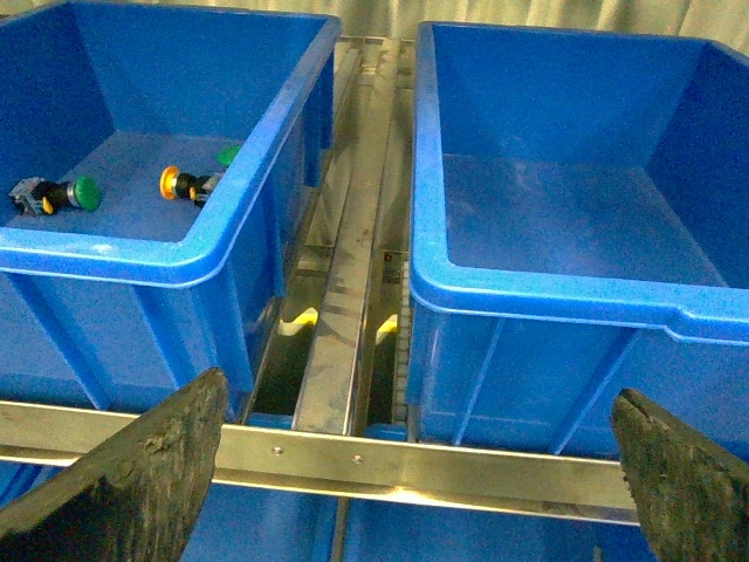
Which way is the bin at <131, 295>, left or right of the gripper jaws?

left

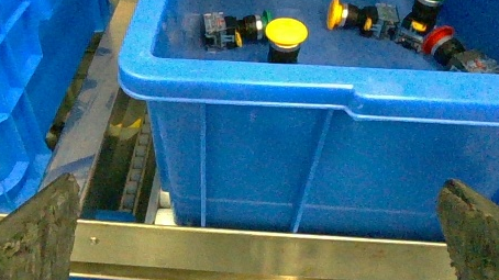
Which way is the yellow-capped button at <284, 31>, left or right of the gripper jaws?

right

